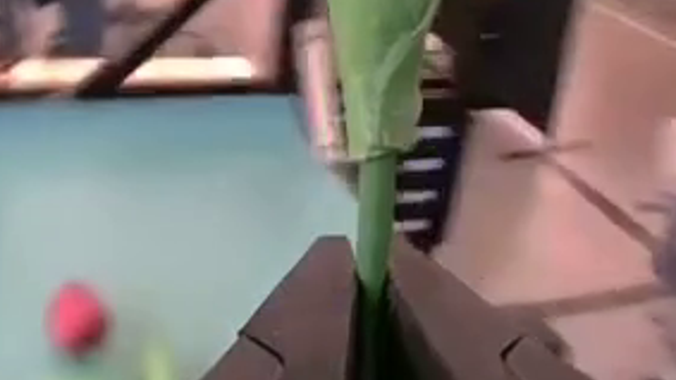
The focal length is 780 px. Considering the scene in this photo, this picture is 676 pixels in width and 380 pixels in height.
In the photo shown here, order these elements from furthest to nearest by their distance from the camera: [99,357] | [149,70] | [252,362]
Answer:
[149,70], [99,357], [252,362]

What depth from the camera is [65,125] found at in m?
0.74

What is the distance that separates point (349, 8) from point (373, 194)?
2.3 centimetres

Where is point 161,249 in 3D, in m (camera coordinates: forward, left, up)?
(0.591, 0.136, -0.045)

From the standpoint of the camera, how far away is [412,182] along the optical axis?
0.93 meters

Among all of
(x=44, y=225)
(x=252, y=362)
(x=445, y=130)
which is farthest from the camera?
(x=445, y=130)

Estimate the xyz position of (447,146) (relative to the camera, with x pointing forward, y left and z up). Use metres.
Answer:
(0.929, -0.129, 0.053)

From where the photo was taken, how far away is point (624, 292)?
2157 millimetres

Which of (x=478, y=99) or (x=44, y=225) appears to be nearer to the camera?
(x=44, y=225)

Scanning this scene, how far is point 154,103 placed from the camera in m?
0.80

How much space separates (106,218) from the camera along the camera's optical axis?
0.61 metres

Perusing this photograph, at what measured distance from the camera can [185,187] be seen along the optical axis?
2.203 ft

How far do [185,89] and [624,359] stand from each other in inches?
57.75

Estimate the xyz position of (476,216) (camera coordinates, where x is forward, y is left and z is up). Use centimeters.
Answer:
(241.8, -42.2, -7.6)

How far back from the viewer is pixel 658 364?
1910mm

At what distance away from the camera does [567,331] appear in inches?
77.78

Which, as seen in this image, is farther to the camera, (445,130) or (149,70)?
(445,130)

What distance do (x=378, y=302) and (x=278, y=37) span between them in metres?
0.73

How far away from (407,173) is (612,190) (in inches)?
76.99

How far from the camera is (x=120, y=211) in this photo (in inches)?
24.73

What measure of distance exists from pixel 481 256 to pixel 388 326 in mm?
2171

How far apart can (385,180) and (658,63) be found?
4.18 meters

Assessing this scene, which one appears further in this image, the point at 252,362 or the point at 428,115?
the point at 428,115
